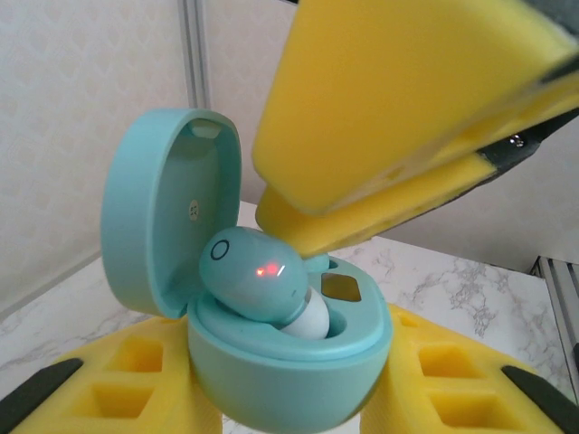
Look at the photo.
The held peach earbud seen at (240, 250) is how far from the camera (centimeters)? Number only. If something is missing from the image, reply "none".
none
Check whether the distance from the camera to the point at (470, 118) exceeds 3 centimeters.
Yes
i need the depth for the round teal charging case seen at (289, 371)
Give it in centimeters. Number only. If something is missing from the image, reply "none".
5.9
